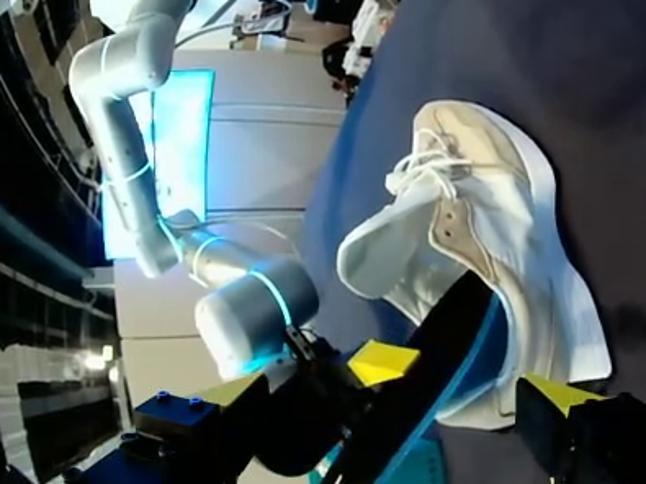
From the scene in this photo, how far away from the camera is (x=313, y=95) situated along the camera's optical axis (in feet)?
8.948

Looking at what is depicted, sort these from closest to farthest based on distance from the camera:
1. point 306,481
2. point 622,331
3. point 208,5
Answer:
point 622,331 → point 208,5 → point 306,481

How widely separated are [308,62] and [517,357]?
313.9 cm

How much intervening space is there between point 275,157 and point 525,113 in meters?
2.380

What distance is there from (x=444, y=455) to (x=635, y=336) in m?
0.313

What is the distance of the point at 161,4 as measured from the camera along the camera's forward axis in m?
0.479

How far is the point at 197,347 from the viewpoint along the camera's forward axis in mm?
2119

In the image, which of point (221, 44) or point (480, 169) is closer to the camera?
point (480, 169)

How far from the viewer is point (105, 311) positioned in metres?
5.378

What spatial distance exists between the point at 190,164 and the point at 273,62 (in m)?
1.482

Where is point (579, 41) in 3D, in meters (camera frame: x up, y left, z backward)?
(0.156, -0.181, -0.172)

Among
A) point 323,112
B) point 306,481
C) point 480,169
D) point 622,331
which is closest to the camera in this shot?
point 622,331

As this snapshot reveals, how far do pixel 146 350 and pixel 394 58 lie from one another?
225.3 cm

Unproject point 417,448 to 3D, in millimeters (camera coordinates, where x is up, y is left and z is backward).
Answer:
(-267, -110, -375)

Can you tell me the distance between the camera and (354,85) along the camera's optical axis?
264.5cm

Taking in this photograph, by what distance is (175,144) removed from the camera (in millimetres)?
1766

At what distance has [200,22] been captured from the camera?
659mm

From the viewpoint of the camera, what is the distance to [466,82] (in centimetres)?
31.6

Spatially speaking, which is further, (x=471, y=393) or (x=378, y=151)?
(x=378, y=151)

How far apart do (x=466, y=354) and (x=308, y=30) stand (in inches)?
123.15

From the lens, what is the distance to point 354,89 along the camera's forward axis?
2.658 metres

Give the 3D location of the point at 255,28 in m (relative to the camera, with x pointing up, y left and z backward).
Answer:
(1.955, 0.718, -2.745)

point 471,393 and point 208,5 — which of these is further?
point 208,5
